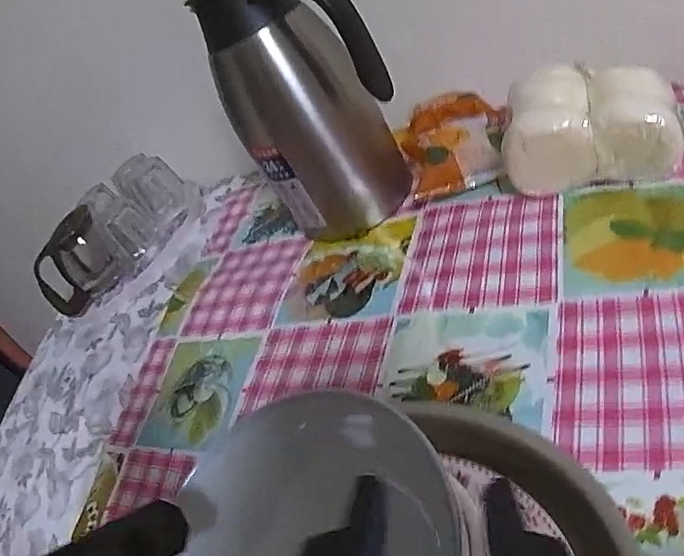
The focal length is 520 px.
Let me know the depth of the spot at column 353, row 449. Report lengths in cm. Approximately 14.8 centimeters
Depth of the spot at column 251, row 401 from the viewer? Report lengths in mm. Approximately 407 millimeters
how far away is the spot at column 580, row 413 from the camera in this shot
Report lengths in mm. Approximately 268 millimeters
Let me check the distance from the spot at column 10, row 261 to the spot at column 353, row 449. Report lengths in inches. Approximately 51.3 inches
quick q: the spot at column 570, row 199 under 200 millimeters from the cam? No
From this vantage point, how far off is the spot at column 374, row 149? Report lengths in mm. Approximately 467 millimeters
